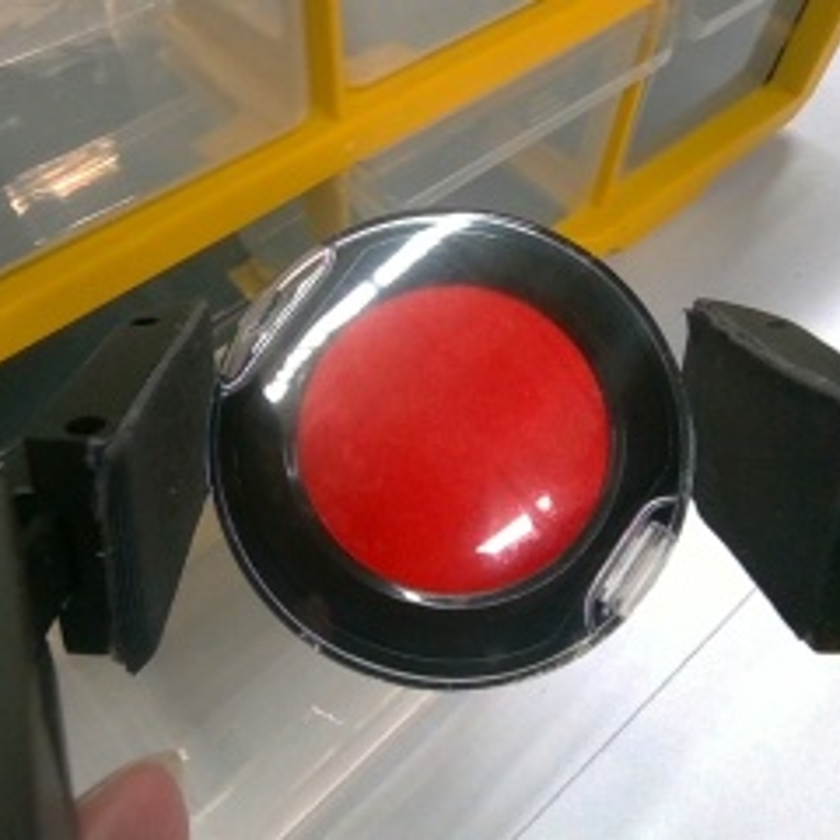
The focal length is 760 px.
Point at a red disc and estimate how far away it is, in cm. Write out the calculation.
Position in the image: (453, 428)
Edges: (299, 439), (607, 439)
Span in the image = 607 - 299 = 308 px
Real span ≈ 3.7 cm
Distance = focal length · real span / span in the image = 760 · 3.7 / 308 = 9.1 cm
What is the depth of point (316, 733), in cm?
21.3
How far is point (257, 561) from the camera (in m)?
0.088
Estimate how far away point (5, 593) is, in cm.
6.1
